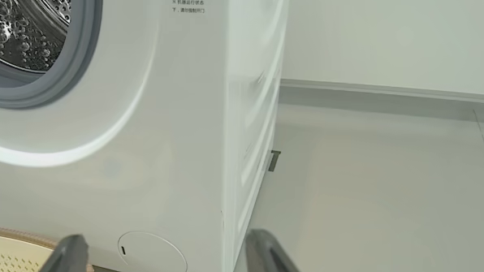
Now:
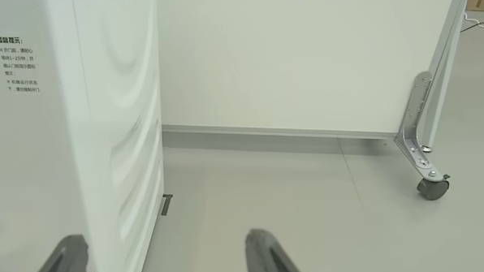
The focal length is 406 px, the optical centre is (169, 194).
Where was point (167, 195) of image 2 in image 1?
[275, 151]
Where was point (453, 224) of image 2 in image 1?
out of view
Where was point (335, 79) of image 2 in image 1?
[482, 35]
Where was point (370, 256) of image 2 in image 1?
out of view
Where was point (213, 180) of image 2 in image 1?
[325, 140]
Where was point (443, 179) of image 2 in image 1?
out of view
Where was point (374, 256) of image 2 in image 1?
out of view
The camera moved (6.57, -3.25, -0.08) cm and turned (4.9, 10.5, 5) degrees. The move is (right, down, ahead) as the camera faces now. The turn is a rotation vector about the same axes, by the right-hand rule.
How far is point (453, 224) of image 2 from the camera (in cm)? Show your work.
In image 1: out of view, so can't triangulate
Depth by eye ≈ 83.5 cm
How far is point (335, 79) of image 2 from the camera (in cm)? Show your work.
In image 1: (482, 35)
Lens distortion: too large to triangulate
Depth by eye ≈ 95.3 cm
